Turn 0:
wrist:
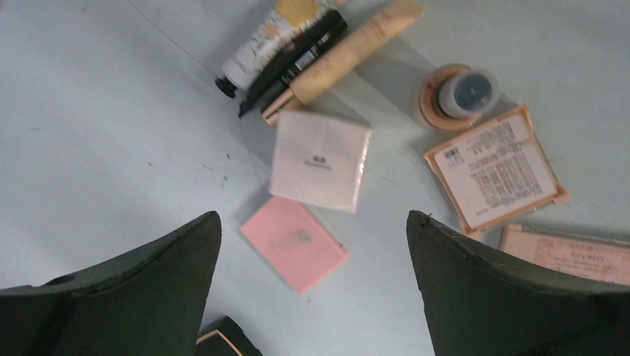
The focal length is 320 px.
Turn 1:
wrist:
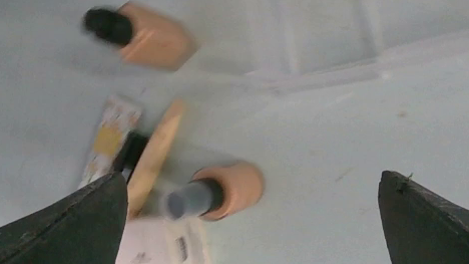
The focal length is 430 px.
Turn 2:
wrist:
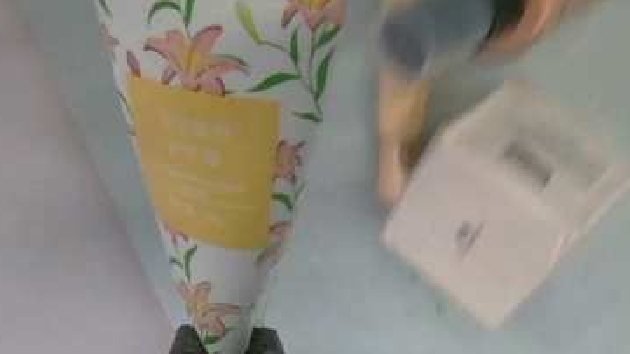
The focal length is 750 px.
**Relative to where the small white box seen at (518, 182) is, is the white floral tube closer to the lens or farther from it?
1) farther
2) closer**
2

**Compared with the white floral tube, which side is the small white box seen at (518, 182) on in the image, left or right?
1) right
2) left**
1

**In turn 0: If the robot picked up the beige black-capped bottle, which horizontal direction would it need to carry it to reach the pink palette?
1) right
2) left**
2

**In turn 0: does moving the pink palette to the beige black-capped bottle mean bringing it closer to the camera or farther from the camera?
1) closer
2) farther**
1

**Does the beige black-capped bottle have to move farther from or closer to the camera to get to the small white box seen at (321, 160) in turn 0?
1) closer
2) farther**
2

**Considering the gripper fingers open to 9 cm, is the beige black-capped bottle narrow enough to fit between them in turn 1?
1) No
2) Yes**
2

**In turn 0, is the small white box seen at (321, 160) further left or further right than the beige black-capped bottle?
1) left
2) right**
1

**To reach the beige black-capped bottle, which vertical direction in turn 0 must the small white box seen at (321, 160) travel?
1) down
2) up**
2

